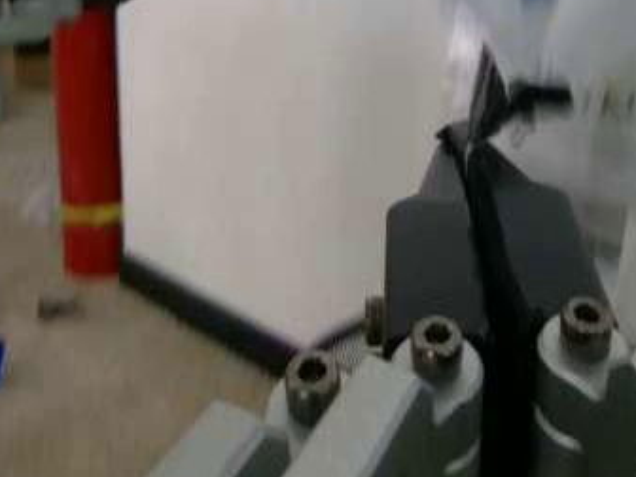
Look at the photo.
Depth of pixel x=8, y=161 from the viewer? Tell me briefly. Answer: From the lens, pixel x=8, y=161 is about 163.1 cm away.
What is the true 3D distance from pixel x=106, y=53 to pixel x=286, y=218? Tell me briefly. Answer: The Euclidean distance from pixel x=106, y=53 to pixel x=286, y=218 measures 42.7 cm.
Pixel x=106, y=53 or pixel x=52, y=218, farther from camera? Answer in a sentence. Answer: Of pixel x=106, y=53 and pixel x=52, y=218, the more distant from the viewpoint is pixel x=52, y=218.
Estimate depth: pixel x=108, y=404. Tell me briefly. Answer: The camera depth at pixel x=108, y=404 is 81.3 cm.
Need depth of pixel x=112, y=186 from the camera. Tell me briefly. Answer: The distance between the lens and pixel x=112, y=186 is 106.2 cm.
how far pixel x=112, y=186 from pixel x=52, y=218
Answer in a sentence. Answer: Measured point to point, pixel x=112, y=186 and pixel x=52, y=218 are 28.9 cm apart.
dist pixel x=288, y=239 to pixel x=8, y=161? Answer in a sentence. Answer: Measured point to point, pixel x=288, y=239 and pixel x=8, y=161 are 111.8 cm apart.
